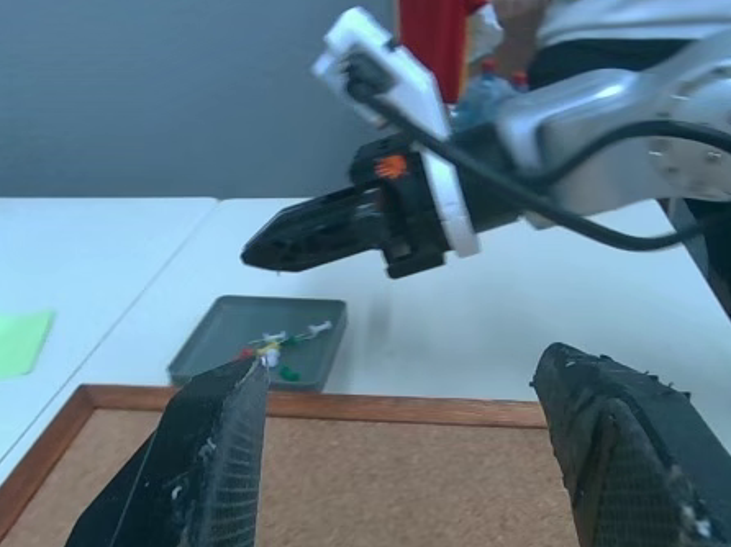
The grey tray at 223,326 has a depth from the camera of 415 millimeters.
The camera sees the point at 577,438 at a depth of 86 millimeters.
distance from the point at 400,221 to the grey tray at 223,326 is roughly 173 millimeters
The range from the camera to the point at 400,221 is 292 millimeters.
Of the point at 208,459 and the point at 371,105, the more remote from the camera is the point at 371,105.
